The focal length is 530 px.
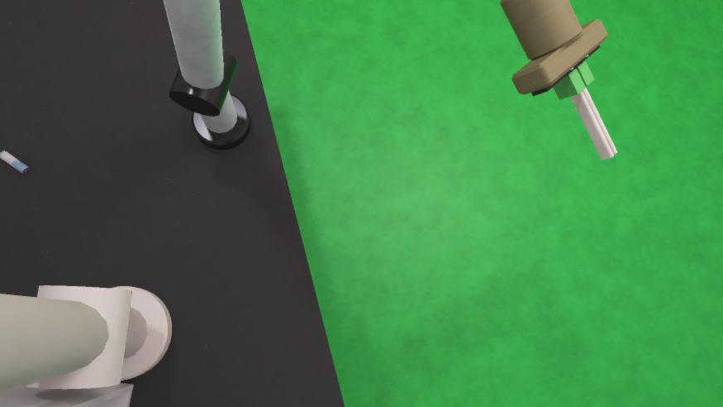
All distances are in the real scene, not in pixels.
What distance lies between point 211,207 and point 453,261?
861 millimetres

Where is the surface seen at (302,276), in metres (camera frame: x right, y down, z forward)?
(-0.102, 0.125, 0.910)

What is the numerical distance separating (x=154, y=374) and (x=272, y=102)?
0.97m

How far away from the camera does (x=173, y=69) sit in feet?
3.17

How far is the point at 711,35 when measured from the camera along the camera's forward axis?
184.0 cm

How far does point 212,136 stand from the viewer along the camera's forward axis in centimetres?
91.1

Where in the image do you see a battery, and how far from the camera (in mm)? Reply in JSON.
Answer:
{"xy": [14, 162], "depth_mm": 889}

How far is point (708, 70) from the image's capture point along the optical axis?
1808mm

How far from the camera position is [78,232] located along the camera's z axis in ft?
2.92

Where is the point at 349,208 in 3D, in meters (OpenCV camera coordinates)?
(-0.037, 0.013, 1.580)

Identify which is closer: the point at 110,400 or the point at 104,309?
the point at 104,309

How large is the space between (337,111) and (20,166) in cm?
92.9

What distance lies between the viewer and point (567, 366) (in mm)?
1544

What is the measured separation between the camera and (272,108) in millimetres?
1622

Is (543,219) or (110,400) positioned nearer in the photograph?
(110,400)

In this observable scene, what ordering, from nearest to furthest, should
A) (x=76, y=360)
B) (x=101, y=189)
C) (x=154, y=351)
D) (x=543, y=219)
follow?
1. (x=76, y=360)
2. (x=154, y=351)
3. (x=101, y=189)
4. (x=543, y=219)

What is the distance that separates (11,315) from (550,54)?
0.57 meters

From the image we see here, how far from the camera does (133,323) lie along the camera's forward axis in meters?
0.77
